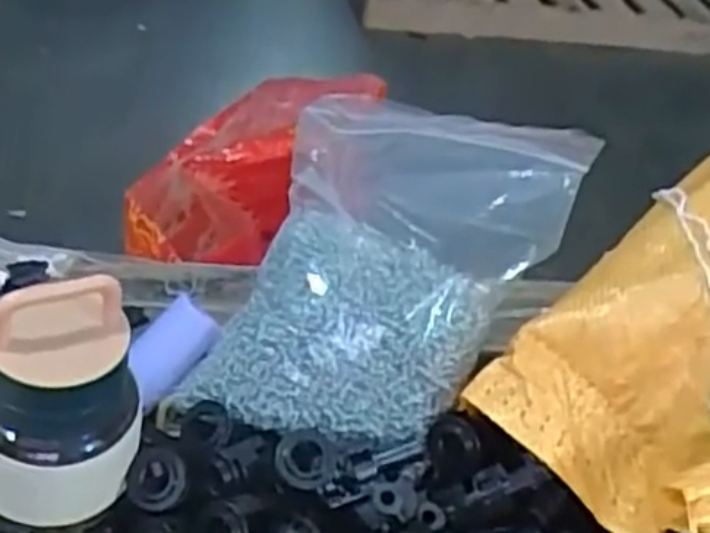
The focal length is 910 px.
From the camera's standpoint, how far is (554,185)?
0.503 metres

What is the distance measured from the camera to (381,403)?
1.442 feet

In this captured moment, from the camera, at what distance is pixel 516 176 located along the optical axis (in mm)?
492

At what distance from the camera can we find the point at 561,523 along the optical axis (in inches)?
16.90

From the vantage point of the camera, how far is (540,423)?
427 mm

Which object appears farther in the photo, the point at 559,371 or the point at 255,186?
the point at 255,186

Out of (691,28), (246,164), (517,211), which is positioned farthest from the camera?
(691,28)

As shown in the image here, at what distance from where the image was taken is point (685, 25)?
8.642ft

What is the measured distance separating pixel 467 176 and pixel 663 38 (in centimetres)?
235.0

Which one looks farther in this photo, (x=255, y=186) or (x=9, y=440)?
(x=255, y=186)

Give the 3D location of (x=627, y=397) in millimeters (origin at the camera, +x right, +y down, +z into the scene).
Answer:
(125, 60, 445)

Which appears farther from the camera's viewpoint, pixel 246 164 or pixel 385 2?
pixel 385 2

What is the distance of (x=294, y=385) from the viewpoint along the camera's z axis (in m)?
0.436

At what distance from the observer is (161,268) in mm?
530

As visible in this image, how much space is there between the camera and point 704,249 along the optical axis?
436mm

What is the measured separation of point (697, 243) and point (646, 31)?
7.850ft

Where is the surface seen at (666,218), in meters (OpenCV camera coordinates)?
(0.148, -0.023, 0.458)

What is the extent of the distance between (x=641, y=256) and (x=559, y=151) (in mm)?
71

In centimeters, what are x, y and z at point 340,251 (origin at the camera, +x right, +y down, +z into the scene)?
(-0.8, -0.8, 45.6)

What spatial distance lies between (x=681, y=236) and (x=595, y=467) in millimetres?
113

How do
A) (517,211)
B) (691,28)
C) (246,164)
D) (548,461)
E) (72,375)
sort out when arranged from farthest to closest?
(691,28), (246,164), (517,211), (548,461), (72,375)

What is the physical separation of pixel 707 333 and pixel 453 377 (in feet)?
0.376

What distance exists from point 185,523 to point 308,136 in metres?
0.188
